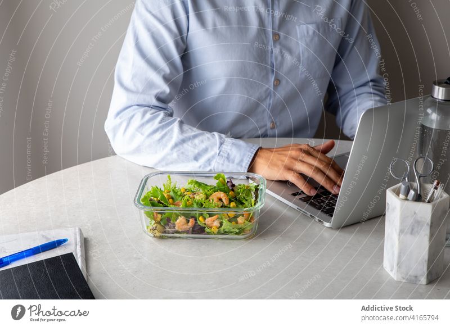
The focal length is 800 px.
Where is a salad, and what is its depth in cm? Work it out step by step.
Location: (203, 207)
Endpoints: (145, 212), (254, 205)
Size in pixels = sqrt((254 - 145)^2 + (212 - 205)^2) = 109 px
Real size: about 17.7 cm
Distance from the camera = focal length * real size / size in pixels = 800 * 17.7 / 109 = 129.9 cm
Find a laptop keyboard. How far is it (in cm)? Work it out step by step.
Location: (319, 200)
Endpoints: (292, 193), (335, 205)
Size in pixels = sqrt((335 - 292)^2 + (205 - 193)^2) = 45 px
Real size: about 7.9 cm
Distance from the camera = focal length * real size / size in pixels = 800 * 7.9 / 45 = 140.4 cm
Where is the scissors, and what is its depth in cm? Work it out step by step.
Location: (416, 174)
Endpoints: (408, 162), (417, 200)
Size in pixels = sqrt((417 - 408)^2 + (200 - 162)^2) = 39 px
Real size: about 5.9 cm
Distance from the camera = focal length * real size / size in pixels = 800 * 5.9 / 39 = 121.0 cm
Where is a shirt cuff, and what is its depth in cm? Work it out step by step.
Location: (234, 155)
Endpoints: (213, 167), (257, 145)
Size in pixels = sqrt((257 - 213)^2 + (167 - 145)^2) = 49 px
Real size: about 9.6 cm
Distance from the camera = focal length * real size / size in pixels = 800 * 9.6 / 49 = 156.7 cm
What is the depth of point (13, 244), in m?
1.283
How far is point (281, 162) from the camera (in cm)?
149.7
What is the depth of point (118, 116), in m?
1.678
